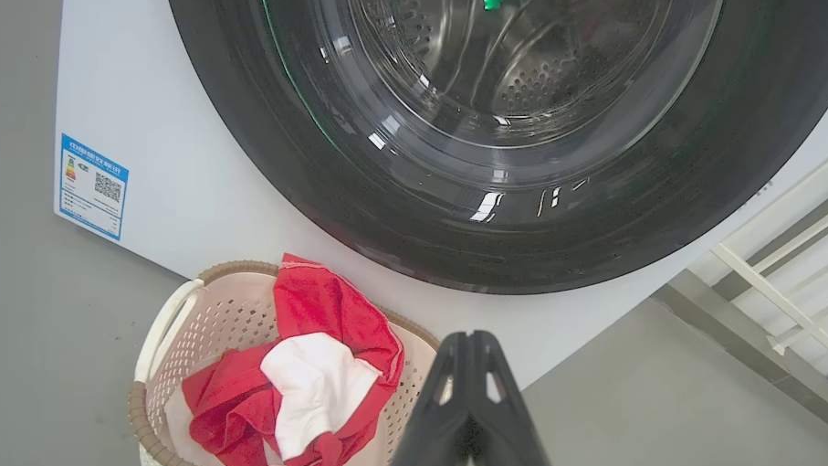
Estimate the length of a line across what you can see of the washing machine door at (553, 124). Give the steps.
Physical size ≈ 44.8 cm
Edges: (225, 124), (815, 124)
Size in pixels = 815 - 225 = 590 px
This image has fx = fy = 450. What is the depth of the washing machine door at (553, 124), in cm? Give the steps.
Depth = focal length · physical size / size in pixels = 450 · 44.8 / 590 = 34.2 cm
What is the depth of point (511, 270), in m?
0.416
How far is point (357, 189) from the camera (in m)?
0.383
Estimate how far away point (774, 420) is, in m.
1.266
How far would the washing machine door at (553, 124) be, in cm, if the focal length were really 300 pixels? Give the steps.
Depth = focal length · physical size / size in pixels = 300 · 44.8 / 590 = 22.8 cm
